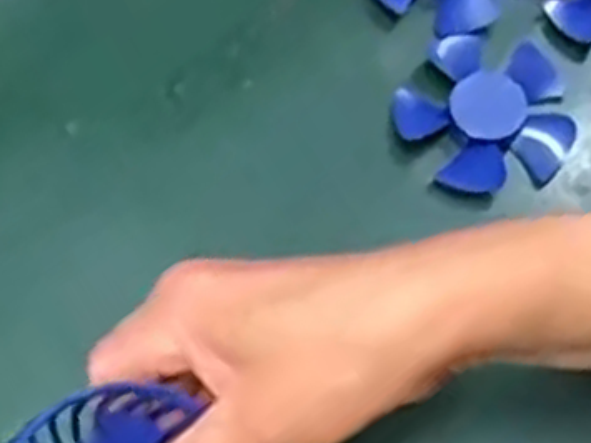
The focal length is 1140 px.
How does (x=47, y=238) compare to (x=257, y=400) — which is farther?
(x=47, y=238)

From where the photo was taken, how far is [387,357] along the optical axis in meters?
0.34

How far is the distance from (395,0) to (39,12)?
152 mm

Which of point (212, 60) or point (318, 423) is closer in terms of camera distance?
point (318, 423)

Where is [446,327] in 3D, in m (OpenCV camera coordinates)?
(0.045, 0.032, 0.344)

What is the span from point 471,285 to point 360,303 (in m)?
0.03

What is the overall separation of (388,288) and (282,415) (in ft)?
0.17

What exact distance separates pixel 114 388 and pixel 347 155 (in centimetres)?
15.9

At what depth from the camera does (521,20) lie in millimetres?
499

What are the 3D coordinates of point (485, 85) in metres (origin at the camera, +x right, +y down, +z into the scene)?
(0.078, -0.056, 0.478)

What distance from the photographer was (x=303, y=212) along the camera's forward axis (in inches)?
18.73

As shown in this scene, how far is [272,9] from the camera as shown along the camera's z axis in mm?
503

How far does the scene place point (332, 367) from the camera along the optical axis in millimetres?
341

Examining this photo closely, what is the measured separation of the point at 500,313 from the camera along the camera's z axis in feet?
1.14

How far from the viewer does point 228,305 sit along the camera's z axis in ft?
1.15

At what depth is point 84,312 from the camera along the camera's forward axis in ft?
1.48

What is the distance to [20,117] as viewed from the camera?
1.536 ft

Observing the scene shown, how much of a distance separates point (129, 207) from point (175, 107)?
0.153 feet

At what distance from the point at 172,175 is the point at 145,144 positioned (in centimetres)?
1.7

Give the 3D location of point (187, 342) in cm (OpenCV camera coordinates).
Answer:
(-3.4, 3.8, 35.6)

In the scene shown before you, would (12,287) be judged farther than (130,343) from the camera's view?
Yes
